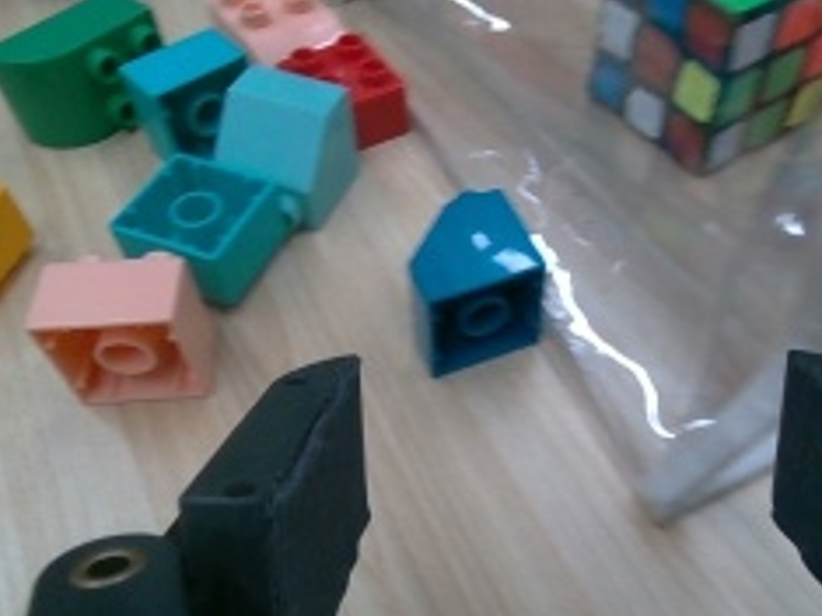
[INFO] the blue block at (477,271) width across: 1.2 inches
[INFO] 3D dist the blue block at (477,271) to the colour cube at (725,15): 4.0 inches
[INFO] estimated depth of the blue block at (477,271): 7.1 inches
[INFO] the colour cube at (725,15) observed depth: 8.1 inches
